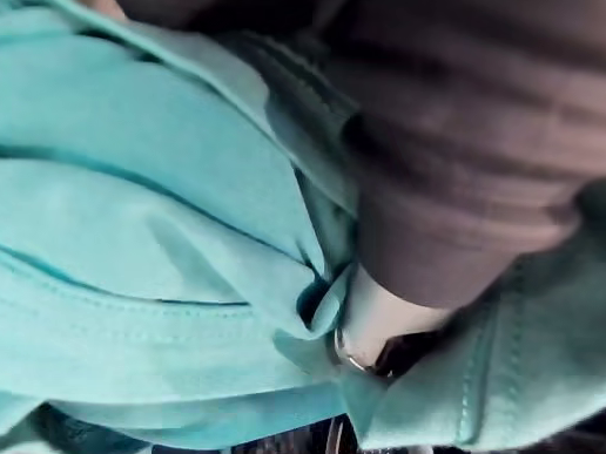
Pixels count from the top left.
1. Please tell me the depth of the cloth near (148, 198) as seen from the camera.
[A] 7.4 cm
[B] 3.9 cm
A
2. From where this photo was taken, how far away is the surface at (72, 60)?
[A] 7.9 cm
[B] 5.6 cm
A
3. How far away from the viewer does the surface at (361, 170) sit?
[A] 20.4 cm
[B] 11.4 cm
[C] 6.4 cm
C
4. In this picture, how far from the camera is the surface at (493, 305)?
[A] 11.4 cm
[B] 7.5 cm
B
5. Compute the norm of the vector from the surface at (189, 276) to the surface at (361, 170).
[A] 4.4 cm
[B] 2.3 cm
A
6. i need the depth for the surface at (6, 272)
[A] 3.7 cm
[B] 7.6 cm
B
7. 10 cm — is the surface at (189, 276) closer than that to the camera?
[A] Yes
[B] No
A
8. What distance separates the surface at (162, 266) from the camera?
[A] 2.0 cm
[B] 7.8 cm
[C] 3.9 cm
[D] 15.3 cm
B
